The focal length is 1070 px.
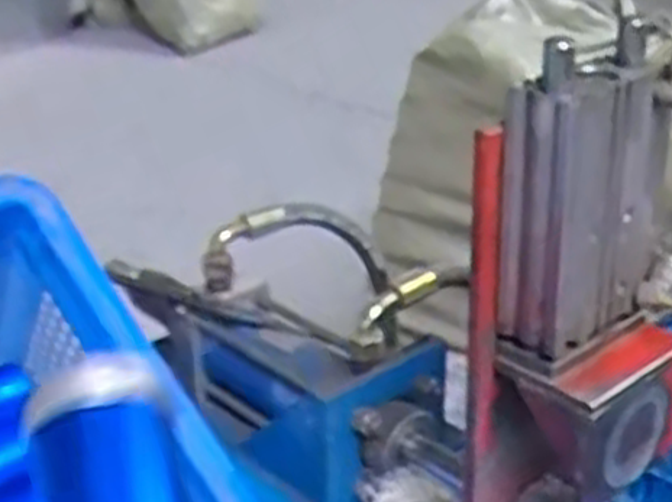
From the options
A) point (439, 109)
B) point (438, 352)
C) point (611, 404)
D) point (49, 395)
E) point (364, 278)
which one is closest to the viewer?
point (49, 395)

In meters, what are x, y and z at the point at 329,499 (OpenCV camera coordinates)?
(-0.005, 0.177, 0.753)

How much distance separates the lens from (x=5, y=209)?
0.799 metres

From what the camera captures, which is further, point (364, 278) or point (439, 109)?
point (439, 109)

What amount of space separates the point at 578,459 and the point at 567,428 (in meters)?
0.020

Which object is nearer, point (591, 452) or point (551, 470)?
point (591, 452)

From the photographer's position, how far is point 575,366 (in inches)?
21.76

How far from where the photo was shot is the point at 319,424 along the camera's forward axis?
736mm

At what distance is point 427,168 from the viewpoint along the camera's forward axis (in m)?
1.335

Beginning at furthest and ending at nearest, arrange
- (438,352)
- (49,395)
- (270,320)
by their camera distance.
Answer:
(270,320) → (438,352) → (49,395)

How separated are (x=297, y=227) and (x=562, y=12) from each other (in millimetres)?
491

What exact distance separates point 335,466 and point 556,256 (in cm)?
29.6

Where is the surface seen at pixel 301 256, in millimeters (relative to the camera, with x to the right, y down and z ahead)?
(-29, 5, 932)

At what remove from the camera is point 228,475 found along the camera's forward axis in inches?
28.73

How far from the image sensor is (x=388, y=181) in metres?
1.371

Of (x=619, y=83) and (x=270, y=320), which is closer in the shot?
(x=619, y=83)

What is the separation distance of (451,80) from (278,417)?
565 mm

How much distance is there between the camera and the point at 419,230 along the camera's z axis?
145.1 cm

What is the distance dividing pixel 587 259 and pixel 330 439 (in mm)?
280

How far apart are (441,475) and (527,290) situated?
240 millimetres

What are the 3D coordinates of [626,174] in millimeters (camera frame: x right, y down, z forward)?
(145, -38, 528)

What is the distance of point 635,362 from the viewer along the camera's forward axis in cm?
55.6

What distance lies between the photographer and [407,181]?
4.530ft
